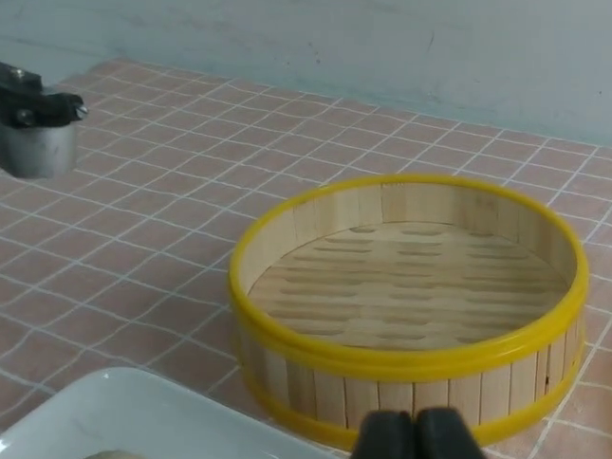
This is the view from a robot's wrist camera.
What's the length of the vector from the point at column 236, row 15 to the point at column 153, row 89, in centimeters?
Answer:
20.1 cm
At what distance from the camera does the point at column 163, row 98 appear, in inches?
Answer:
44.2 in
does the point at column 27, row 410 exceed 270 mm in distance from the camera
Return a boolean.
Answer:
true
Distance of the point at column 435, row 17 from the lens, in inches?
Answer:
33.7 in
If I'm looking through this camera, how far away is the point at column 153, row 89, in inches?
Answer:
45.6 in
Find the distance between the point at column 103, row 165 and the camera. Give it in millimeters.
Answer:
933 mm
